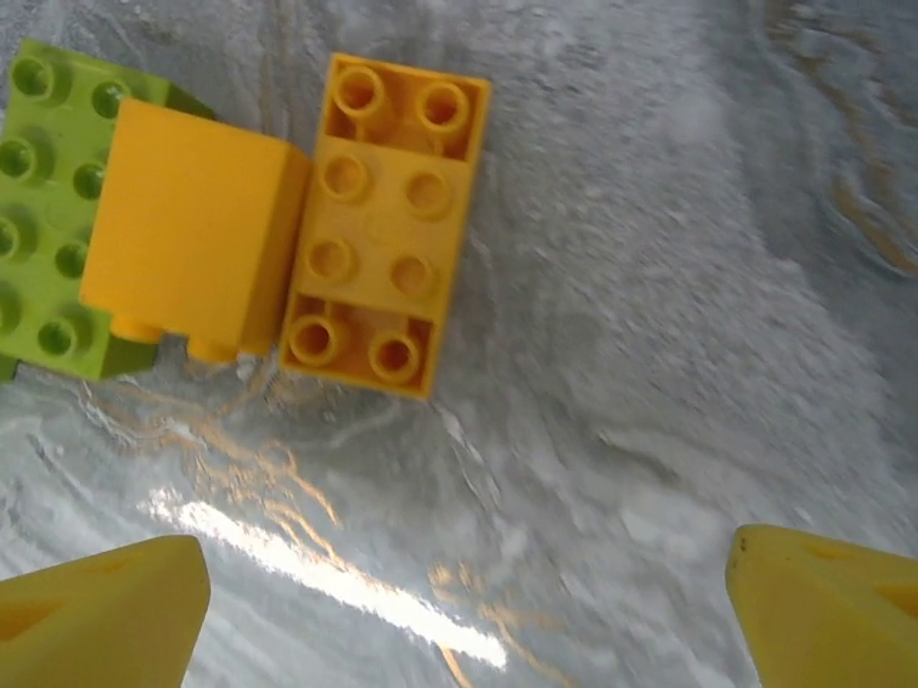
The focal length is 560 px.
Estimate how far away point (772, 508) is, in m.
0.13
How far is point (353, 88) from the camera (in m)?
0.11
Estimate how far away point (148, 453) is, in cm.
13.7
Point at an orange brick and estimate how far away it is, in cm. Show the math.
Location: (380, 222)
Edges: (354, 383), (412, 68)
Apparent size = √((412 − 354)² + (383 − 68)²) = 320 px
Actual size ≈ 6.3 cm
Depth = focal length × actual size ÷ apparent size = 560 × 6.3 ÷ 320 = 11.0 cm
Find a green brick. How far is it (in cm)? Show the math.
Location: (43, 215)
Edges: (45, 366), (117, 66)
Apparent size = √((117 − 45)² + (366 − 66)²) = 309 px
Actual size ≈ 6.3 cm
Depth = focal length × actual size ÷ apparent size = 560 × 6.3 ÷ 309 = 11.4 cm
